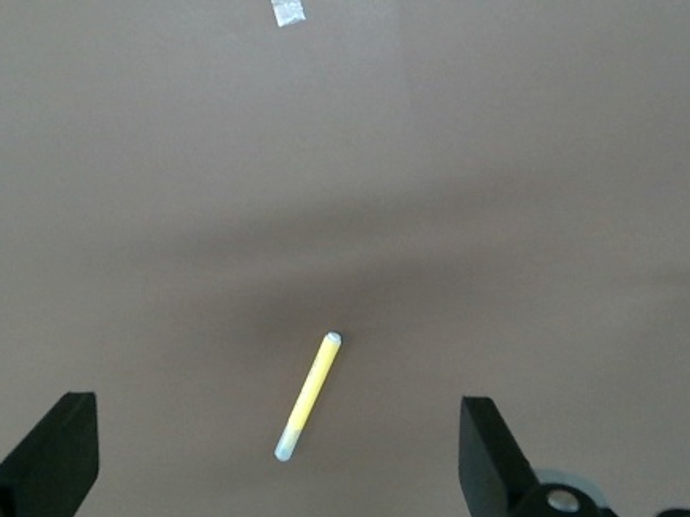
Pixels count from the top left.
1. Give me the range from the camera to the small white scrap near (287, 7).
524mm
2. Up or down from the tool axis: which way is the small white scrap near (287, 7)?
up
